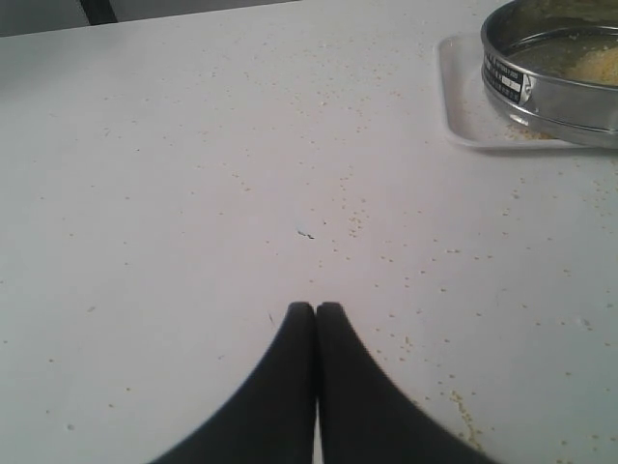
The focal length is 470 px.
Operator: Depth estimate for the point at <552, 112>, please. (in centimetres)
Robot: 34.8 cm from the camera.
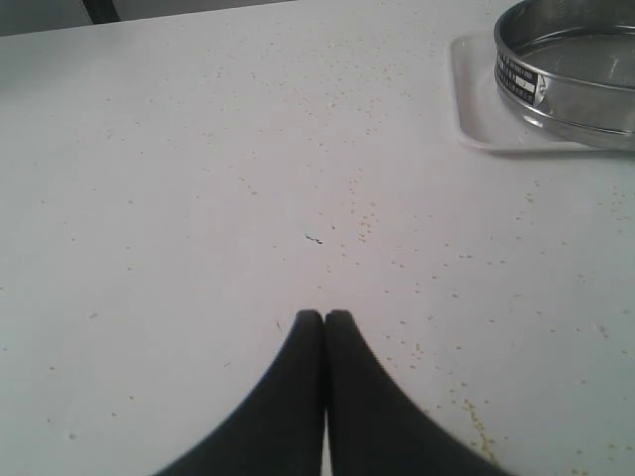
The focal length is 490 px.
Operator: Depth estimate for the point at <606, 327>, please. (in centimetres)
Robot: 25.8 cm from the camera.
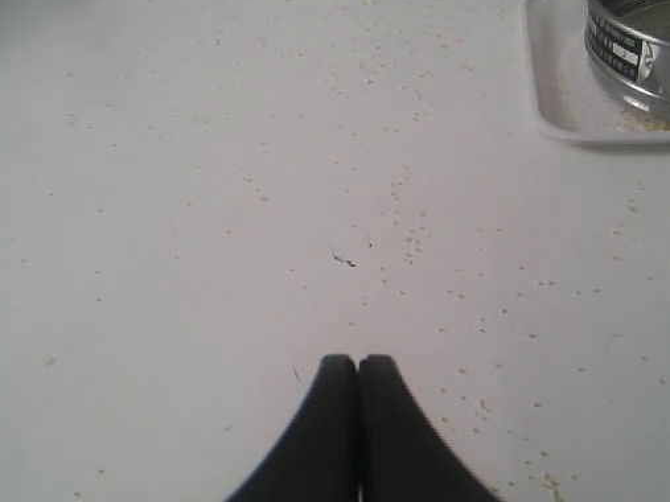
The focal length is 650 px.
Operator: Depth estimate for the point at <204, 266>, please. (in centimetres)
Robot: 34.1 cm from the camera.
